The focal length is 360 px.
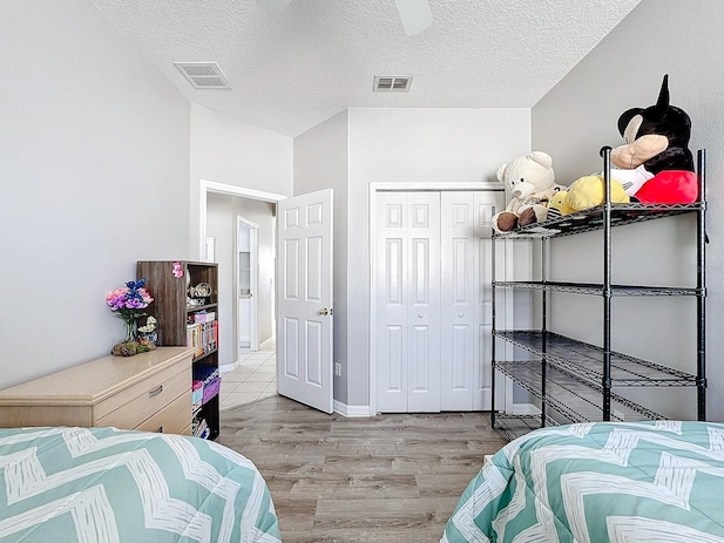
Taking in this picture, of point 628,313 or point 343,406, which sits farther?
point 343,406

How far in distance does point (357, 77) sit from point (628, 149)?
177cm

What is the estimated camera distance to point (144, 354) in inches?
79.2

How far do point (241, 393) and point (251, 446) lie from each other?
4.05 feet

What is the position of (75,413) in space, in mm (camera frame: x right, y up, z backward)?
(-1058, -524, -1331)

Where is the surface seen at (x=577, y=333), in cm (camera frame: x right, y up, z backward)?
(146, -42, -248)

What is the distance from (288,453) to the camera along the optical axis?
2446 millimetres

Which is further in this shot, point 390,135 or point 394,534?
point 390,135

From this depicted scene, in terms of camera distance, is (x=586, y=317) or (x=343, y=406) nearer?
(x=586, y=317)

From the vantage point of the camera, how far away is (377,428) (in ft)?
9.27

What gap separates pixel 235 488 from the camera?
108cm

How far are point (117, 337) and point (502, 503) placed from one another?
2132 millimetres

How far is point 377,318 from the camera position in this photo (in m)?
3.10

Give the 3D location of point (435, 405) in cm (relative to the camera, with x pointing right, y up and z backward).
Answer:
(63, -114, -311)

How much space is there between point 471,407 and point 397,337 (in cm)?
87

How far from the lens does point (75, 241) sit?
179 centimetres

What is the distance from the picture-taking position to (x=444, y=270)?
122 inches

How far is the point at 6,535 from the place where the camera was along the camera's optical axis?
0.67m

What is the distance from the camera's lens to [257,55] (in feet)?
7.54

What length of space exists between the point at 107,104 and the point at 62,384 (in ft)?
4.99

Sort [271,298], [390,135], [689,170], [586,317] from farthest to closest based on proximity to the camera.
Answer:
1. [271,298]
2. [390,135]
3. [586,317]
4. [689,170]

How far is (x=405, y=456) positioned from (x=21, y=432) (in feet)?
6.51

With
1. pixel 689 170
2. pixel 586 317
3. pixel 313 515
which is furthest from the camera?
pixel 586 317
